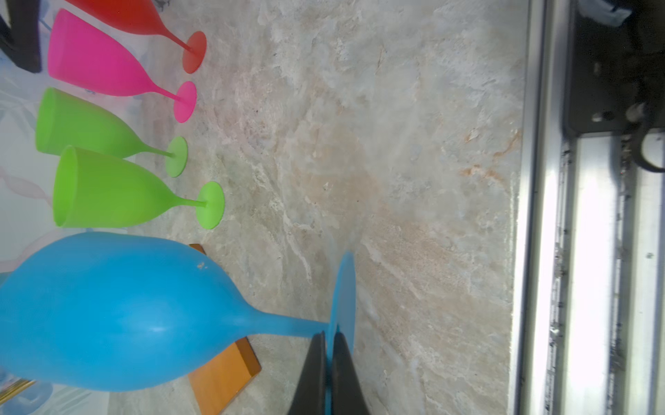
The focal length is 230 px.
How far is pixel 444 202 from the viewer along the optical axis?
0.215 meters

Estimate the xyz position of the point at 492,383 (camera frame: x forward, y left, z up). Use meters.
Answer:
(0.188, -0.134, -0.129)

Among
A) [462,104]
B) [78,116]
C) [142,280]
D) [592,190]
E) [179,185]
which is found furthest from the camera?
[179,185]

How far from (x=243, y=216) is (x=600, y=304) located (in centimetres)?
36.9

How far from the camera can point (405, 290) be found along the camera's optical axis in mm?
227

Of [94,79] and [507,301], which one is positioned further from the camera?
[94,79]

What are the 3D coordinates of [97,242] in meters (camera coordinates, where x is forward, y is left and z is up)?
(0.114, 0.112, -0.013)

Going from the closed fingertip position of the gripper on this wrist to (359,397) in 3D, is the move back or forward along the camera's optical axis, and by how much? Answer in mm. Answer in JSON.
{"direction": "back", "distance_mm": 31}

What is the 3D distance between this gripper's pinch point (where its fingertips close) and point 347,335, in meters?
0.021

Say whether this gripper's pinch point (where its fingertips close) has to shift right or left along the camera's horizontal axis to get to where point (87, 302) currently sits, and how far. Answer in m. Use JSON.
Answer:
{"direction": "left", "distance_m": 0.099}

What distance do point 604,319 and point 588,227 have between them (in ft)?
0.195

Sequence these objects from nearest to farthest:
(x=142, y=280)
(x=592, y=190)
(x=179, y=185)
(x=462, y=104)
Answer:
(x=142, y=280), (x=592, y=190), (x=462, y=104), (x=179, y=185)

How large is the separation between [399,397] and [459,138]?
234 mm

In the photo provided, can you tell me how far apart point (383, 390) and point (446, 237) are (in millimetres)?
153

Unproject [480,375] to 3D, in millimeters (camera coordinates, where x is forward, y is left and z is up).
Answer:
(193, -127, -125)

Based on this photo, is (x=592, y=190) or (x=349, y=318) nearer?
(x=349, y=318)

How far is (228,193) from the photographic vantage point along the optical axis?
368mm

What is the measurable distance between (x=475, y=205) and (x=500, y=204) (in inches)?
0.70

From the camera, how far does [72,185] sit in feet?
0.903

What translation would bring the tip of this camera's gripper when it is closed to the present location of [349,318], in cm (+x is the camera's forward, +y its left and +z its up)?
(2.6, -1.2, 0.0)

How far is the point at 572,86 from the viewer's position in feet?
0.577

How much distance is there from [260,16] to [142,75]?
20.8 centimetres

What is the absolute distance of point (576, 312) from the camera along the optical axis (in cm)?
16.7

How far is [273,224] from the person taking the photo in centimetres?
31.7

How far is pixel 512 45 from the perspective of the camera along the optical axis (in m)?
0.198

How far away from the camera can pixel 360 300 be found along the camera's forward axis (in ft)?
0.814
